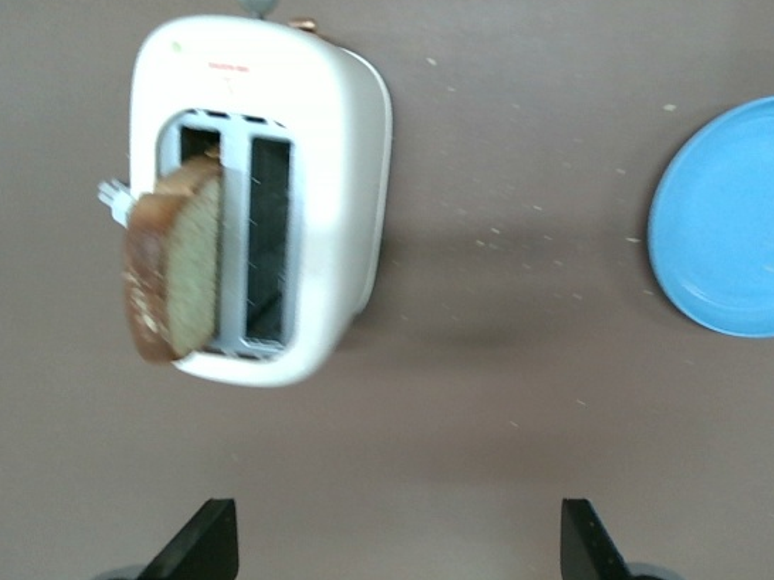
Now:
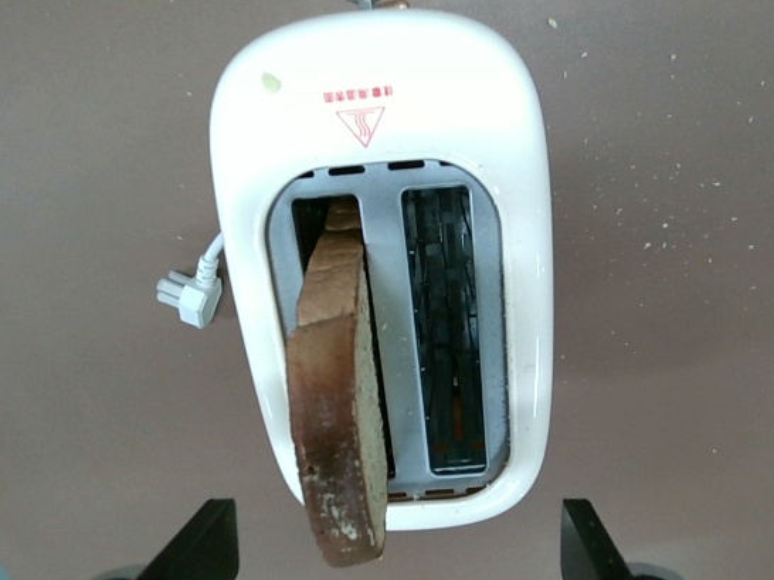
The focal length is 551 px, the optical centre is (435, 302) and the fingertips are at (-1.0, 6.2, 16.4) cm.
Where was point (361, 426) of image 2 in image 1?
[173, 260]
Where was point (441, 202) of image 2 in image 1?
[280, 152]
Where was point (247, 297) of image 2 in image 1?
[138, 183]
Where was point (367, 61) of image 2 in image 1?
[239, 48]
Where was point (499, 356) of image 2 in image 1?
[298, 263]
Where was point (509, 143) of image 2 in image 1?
[319, 120]
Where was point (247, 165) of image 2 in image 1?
[153, 96]
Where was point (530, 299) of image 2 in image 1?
[323, 228]
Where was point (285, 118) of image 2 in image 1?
[182, 71]
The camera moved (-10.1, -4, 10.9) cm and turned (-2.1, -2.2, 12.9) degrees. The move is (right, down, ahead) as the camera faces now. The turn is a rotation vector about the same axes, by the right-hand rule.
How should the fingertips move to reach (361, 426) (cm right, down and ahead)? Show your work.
Same point in image 1: (173, 260)
Lens distortion: small
With the camera's turn undone = (173, 260) rotated by (2.1, 2.2, -12.9) degrees = (193, 297)
Shift in x = 193 - 361 = -168 px
Pixels from centre = 193 - 435 = -242 px
Depth = (focal length × move right - pixels from centre × move ahead) / shift = (551 × (-10.1) - (-242) × 10.9) / (-168) = (-5565.1 - (-2637.8)) / (-168) = -2927.3 / (-168) = 17.4 cm
Right of the camera = (x - centre x) × depth / focal length = (361 - 435) × 17.4 / 551 = -2.3 cm
Down from the camera = (y - centre y) × depth / focal length = (426 - 302) × 17.4 / 551 = 3.9 cm
From the fingertips = (right, down, depth) - fingertips = (-2.3, 3.9, 17.4) - (-1.0, 6.2, 16.4) = (-1.3, -2.3, 1.0) cm
Between the fingers? no
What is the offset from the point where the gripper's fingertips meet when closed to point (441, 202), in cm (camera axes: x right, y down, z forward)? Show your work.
Same point in image 1: (280, 152)
Lens distortion: small
With the camera's turn undone = (280, 152) rotated by (2.1, 2.2, -12.9) degrees = (269, 168)
Shift in x = 269 - 441 = -172 px
Pixels from centre = 269 - 435 = -166 px
Depth = (focal length × move right - pixels from centre × move ahead) / shift = (551 × (-10.1) - (-166) × 10.9) / (-172) = (-5565.1 - (-1809.4)) / (-172) = -3755.7 / (-172) = 21.8 cm
Right of the camera = (x - centre x) × depth / focal length = (441 - 435) × 21.8 / 551 = 0.2 cm
Down from the camera = (y - centre y) × depth / focal length = (202 - 302) × 21.8 / 551 = -4.0 cm
From the fingertips = (right, down, depth) - fingertips = (0.2, -4.0, 21.8) - (-1.0, 6.2, 16.4) = (1.2, -10.2, 5.4) cm
Between the fingers? no
